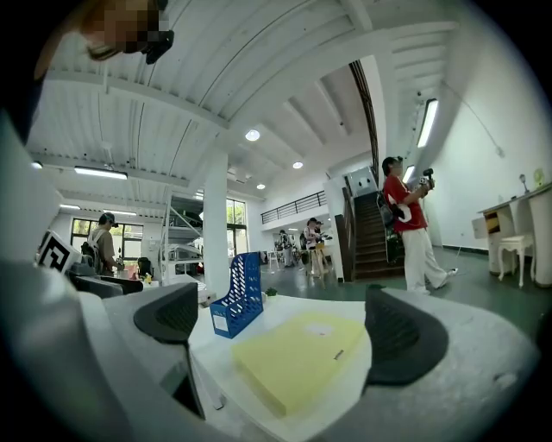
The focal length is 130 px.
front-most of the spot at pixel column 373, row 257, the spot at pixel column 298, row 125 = The spot at pixel column 373, row 257.
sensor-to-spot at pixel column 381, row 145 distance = 2.13 metres.
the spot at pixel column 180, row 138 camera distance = 1.63 metres.
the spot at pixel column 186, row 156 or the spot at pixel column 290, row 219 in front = The spot at pixel column 186, row 156.
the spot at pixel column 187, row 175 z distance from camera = 2.63 metres.
